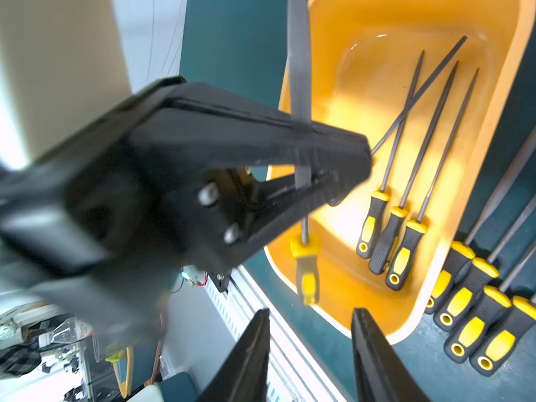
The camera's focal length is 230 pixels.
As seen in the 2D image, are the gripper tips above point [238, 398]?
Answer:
yes
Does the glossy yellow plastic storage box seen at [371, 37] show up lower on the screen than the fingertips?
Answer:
no
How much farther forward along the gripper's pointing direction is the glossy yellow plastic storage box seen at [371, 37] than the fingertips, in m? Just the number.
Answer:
0.201
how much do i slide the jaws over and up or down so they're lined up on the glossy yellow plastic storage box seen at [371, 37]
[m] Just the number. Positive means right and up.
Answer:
[+0.069, +0.122]
